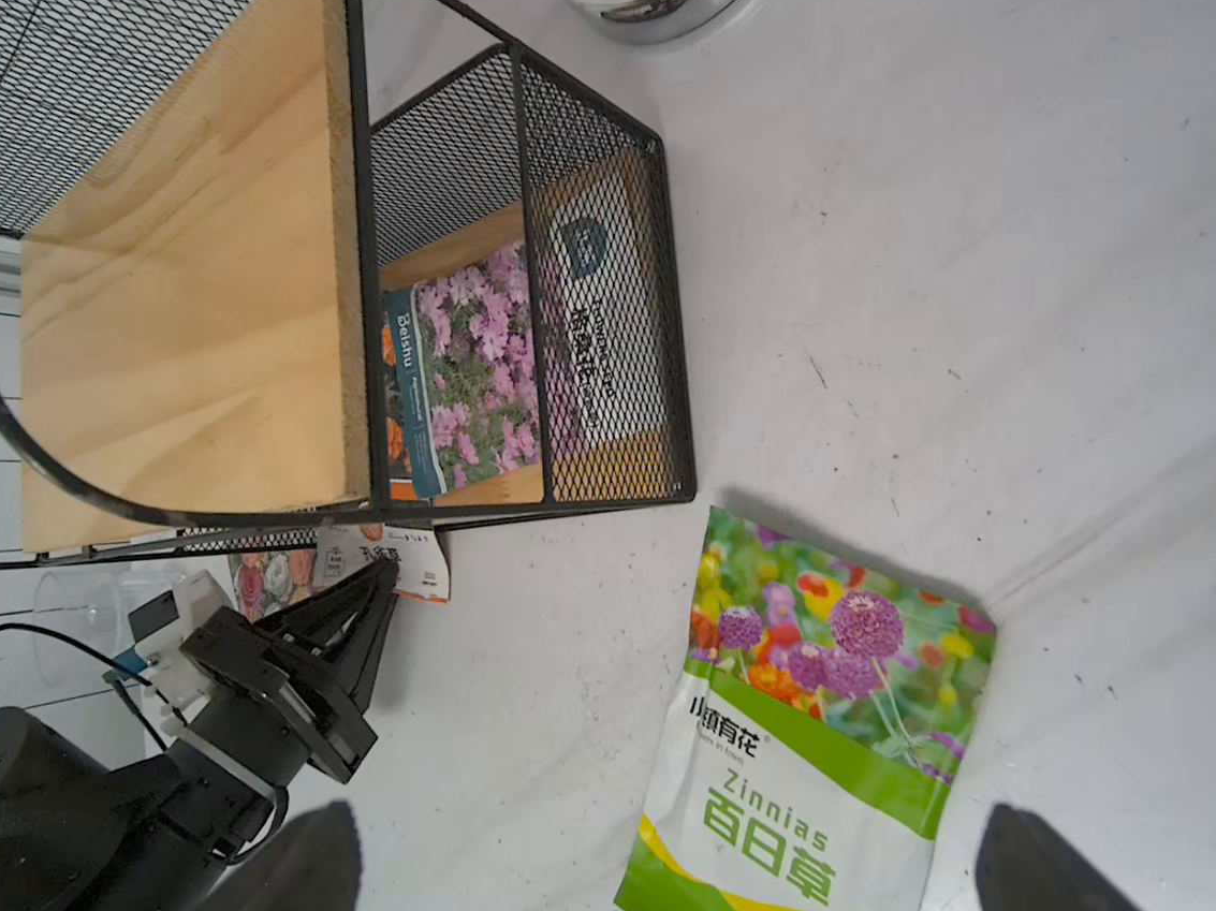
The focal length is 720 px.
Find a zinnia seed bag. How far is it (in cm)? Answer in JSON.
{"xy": [833, 684], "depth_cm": 27.8}
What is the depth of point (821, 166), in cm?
29.3
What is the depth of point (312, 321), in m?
0.200
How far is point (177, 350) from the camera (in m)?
0.249
